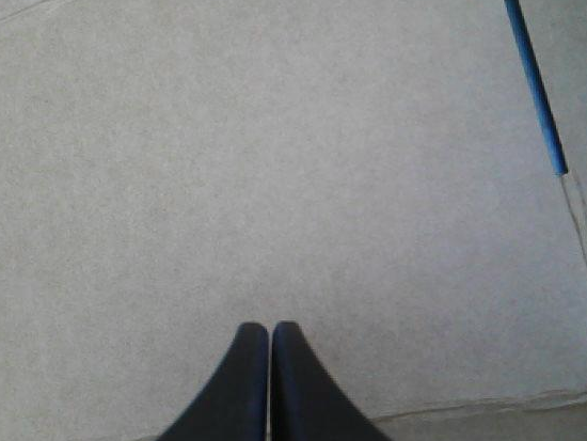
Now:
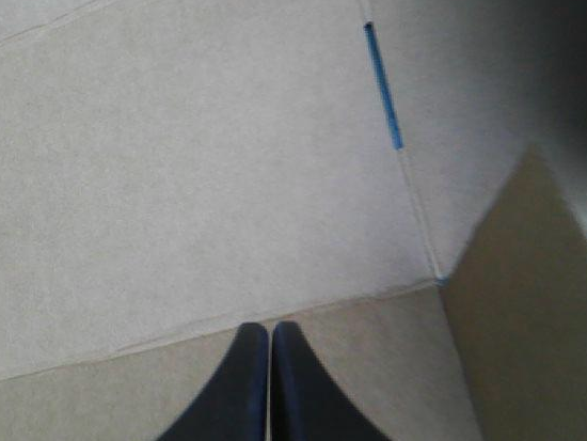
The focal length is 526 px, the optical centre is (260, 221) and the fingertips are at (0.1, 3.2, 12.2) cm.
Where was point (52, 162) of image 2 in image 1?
[60, 174]
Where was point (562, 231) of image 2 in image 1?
out of view
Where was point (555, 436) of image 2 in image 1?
out of view
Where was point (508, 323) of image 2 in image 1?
out of view
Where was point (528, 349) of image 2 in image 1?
out of view
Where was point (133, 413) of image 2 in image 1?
out of view
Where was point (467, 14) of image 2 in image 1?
out of view
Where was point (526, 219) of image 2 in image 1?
out of view
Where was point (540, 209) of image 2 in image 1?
out of view
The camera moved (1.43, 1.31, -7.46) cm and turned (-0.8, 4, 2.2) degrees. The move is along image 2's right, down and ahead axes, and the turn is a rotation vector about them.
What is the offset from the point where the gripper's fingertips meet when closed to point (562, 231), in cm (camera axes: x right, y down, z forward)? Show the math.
Match in image 1: out of view, so can't triangulate
Depth by eye ≈ 14.0 cm
Right of the camera = (x − centre x) × depth ÷ focal length = (562 − 260) × 14.0 ÷ 526 = 8.0 cm
Down from the camera = (y − centre y) × depth ÷ focal length = (231 − 221) × 14.0 ÷ 526 = 0.3 cm
From the fingertips = (right, down, depth) − fingertips = (8.0, 0.3, 14.0) − (0.1, 3.2, 12.2) = (7.9, -2.9, 1.8) cm
If I closed now, would that point be between the fingertips? no
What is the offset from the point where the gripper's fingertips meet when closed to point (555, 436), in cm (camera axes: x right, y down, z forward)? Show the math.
Match in image 1: out of view, so can't triangulate
Depth by eye ≈ 15.0 cm
Right of the camera ≈ 8.3 cm
Down from the camera ≈ 6.0 cm
From the fingertips = (right, down, depth) − fingertips = (8.3, 6.0, 15.0) − (0.1, 3.2, 12.2) = (8.2, 2.8, 2.8) cm
If I closed now, would that point be between the fingertips? no
